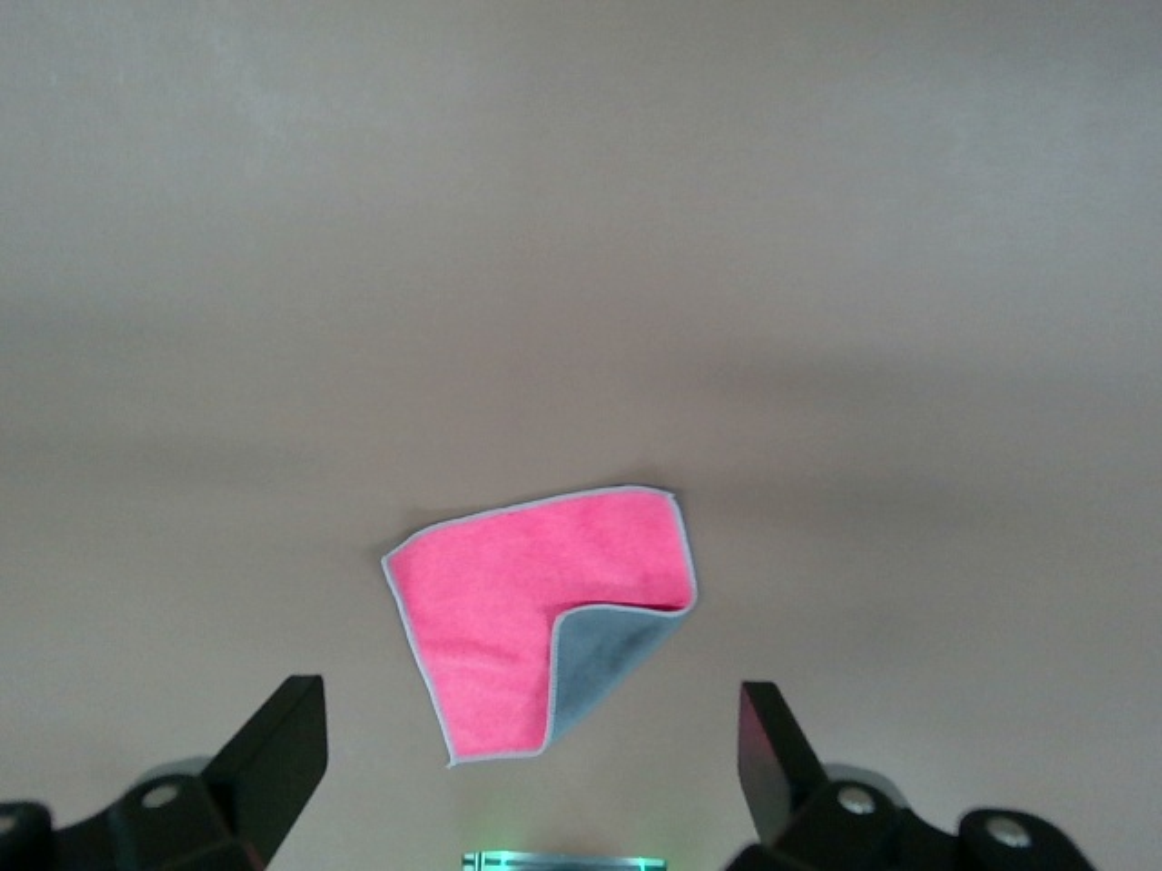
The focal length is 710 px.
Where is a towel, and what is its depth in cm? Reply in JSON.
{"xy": [534, 603], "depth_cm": 57.8}
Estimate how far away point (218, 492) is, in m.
0.541
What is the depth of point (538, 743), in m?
0.625
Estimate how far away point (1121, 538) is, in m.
0.575
